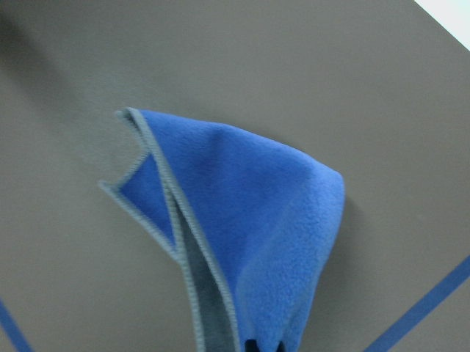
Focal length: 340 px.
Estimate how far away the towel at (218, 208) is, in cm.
23.5
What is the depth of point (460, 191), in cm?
24.5
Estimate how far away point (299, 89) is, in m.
0.265
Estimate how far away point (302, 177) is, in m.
0.211
